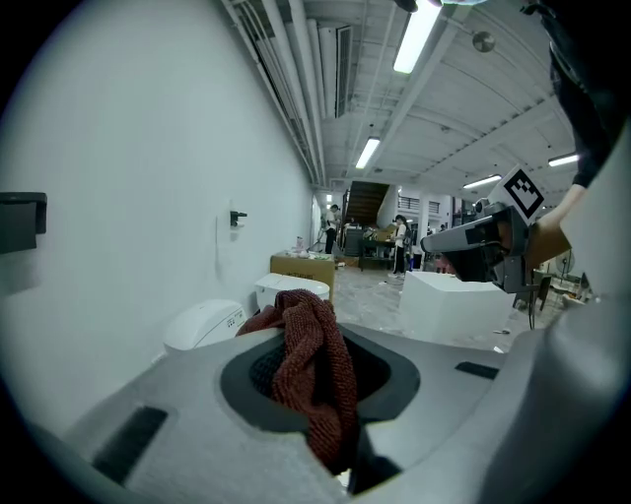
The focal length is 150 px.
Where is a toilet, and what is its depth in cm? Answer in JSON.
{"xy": [274, 283], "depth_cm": 139.6}
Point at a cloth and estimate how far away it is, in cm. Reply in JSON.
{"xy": [318, 359], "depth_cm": 7.6}
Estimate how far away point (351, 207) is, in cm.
483.9
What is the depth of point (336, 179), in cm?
407.8
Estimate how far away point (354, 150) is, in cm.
267.7
